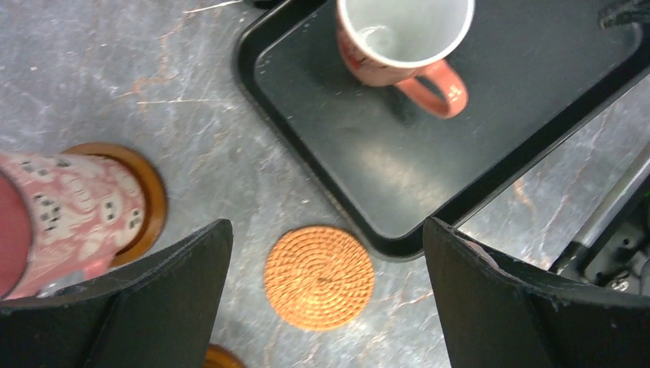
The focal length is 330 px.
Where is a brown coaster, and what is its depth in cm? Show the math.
Pixel: (319, 275)
Edges: (264, 278), (373, 278)
Span in pixels = 373 - 264 = 109 px
True span ≈ 9.9 cm
Distance from the camera = focal length * true span / span in pixels = 330 * 9.9 / 109 = 30.0 cm
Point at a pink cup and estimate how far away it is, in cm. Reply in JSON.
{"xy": [73, 202], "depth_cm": 19.8}
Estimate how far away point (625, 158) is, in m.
0.31
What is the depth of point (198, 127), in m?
0.29
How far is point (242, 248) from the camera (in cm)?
30.1
